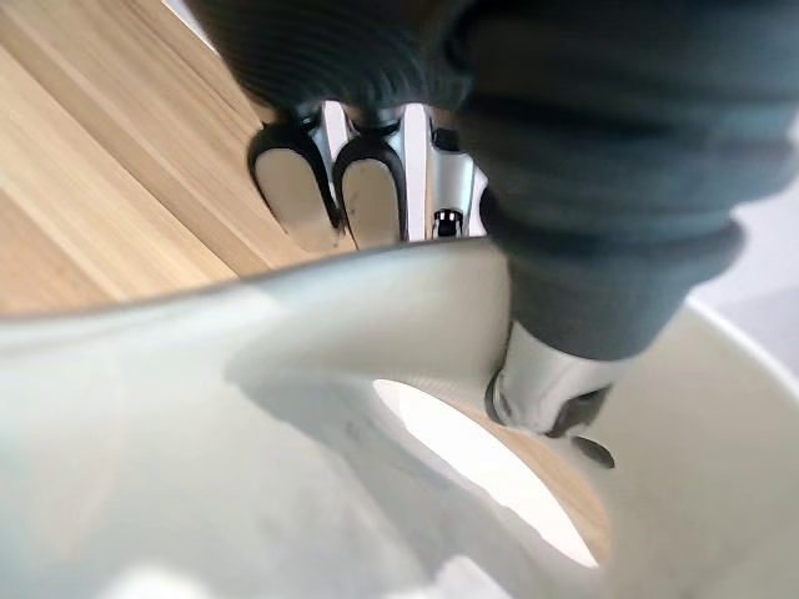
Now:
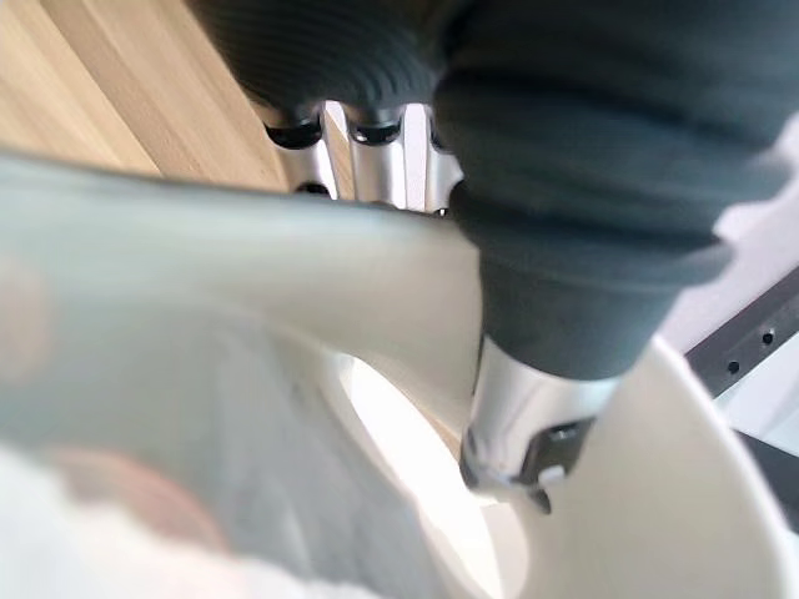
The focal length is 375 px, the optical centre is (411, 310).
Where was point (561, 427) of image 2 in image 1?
on the gripper
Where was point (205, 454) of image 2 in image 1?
out of view
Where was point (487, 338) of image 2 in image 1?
on the gripper
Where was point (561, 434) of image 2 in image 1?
on the gripper
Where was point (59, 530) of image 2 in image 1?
out of view
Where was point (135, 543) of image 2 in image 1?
out of view
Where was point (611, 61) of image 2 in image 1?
on the gripper
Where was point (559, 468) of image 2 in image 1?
on the gripper
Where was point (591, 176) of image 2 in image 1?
on the gripper
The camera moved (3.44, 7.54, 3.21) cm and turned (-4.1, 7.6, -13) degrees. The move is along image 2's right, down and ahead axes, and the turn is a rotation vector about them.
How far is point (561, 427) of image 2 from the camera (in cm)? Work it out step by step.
Match in image 1: it moves with the camera, so can't triangulate
Estimated depth ~ 6.5 cm
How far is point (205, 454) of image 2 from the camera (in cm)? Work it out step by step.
Match in image 1: out of view, so can't triangulate
Estimated depth ~ 11.7 cm
